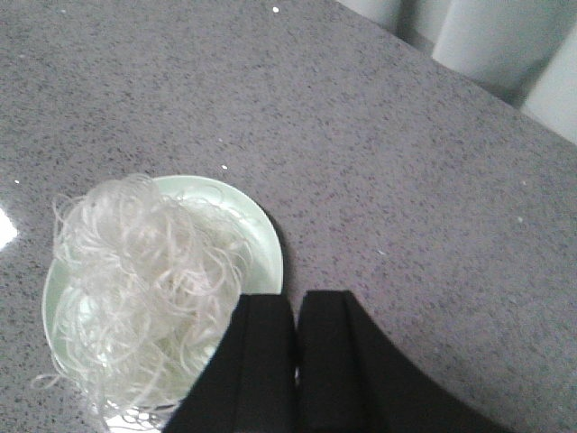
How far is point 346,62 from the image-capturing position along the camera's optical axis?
18.26 inches

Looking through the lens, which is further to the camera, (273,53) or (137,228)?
(273,53)

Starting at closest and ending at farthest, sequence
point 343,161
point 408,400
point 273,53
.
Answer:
point 408,400, point 343,161, point 273,53

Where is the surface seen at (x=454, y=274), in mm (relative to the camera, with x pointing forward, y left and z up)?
(354, -134, -54)

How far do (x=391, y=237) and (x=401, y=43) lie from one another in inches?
8.81

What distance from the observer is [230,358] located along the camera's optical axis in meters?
0.082

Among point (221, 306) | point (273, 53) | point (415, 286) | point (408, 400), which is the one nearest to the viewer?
point (408, 400)

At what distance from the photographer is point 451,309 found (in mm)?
342

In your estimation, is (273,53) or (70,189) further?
(273,53)

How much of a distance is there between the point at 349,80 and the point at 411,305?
233 millimetres

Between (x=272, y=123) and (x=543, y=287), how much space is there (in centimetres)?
27.0

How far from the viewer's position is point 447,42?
443 mm

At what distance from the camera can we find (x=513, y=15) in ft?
1.297

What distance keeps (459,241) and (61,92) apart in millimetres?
416

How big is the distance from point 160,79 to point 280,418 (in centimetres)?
45.1

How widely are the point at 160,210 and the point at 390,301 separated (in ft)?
0.629

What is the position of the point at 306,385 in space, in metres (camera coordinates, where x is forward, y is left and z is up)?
(0.079, -0.004, -0.032)

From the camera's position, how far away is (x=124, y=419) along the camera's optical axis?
12.45 inches

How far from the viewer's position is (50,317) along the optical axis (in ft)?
1.117

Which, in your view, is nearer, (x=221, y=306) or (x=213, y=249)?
(x=221, y=306)

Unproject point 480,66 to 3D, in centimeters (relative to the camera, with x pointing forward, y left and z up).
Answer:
(44.8, -19.6, 14.0)

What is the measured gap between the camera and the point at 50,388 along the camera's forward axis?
1.090ft

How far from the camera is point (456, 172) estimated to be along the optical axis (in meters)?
0.397
